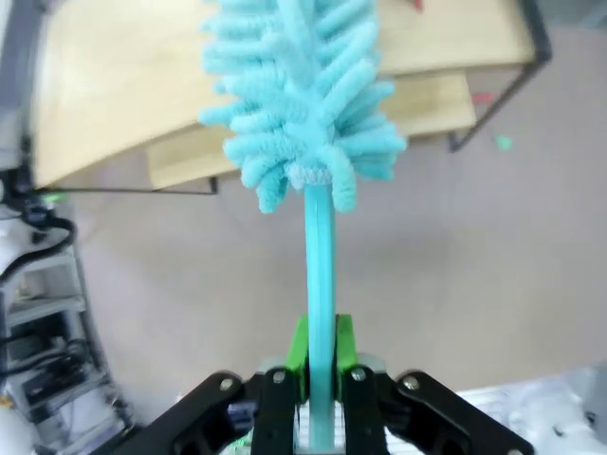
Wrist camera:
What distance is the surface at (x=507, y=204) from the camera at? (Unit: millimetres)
429 mm

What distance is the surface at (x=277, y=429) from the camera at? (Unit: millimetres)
79 mm

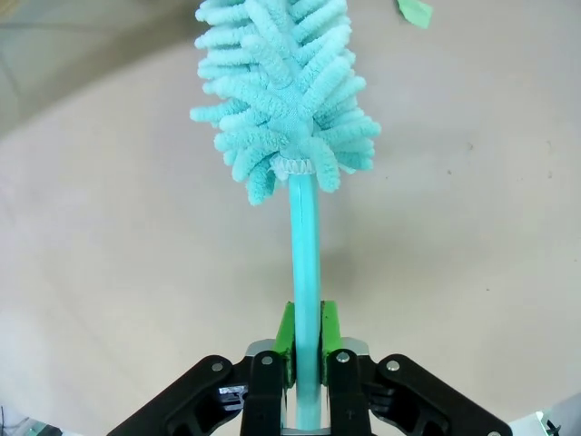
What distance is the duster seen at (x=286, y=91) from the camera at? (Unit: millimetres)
118 mm

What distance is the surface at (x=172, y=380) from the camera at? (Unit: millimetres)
301 mm

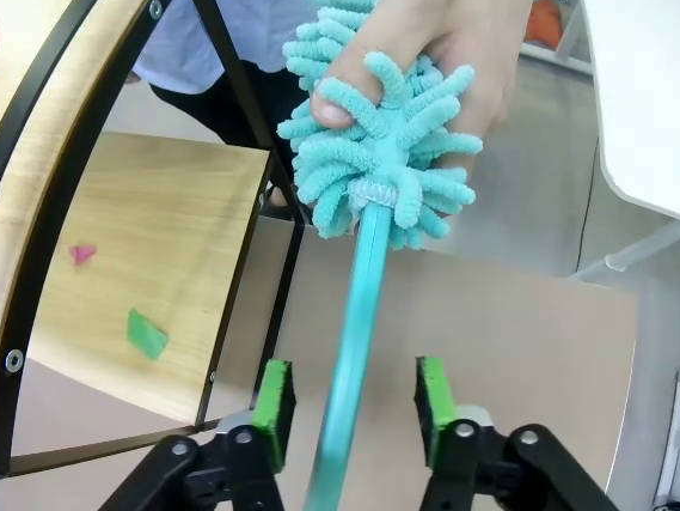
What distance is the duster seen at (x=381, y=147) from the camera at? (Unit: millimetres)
140 mm

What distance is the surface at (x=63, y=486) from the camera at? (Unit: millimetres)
419 mm

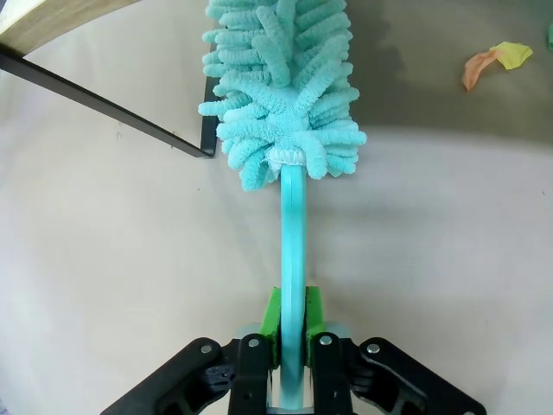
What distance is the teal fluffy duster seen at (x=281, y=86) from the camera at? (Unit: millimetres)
120 mm

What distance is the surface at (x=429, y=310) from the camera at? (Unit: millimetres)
159 mm

